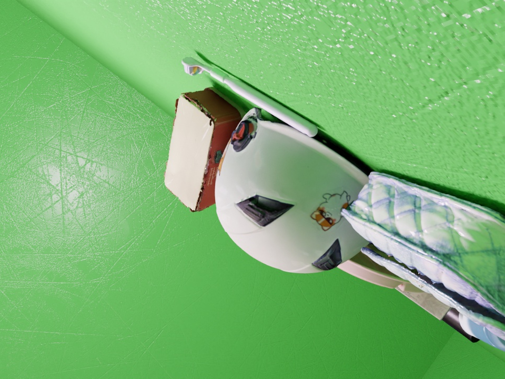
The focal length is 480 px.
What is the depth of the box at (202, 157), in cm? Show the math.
Endpoints: (215, 90), (180, 200)
Actual size ≈ 16.6 cm
Size in the image = √((215 - 180)² + (200 - 90)²) = 115 px
Distance = focal length × actual size / size in the image = 480 × 16.6 / 115 = 69.3 cm
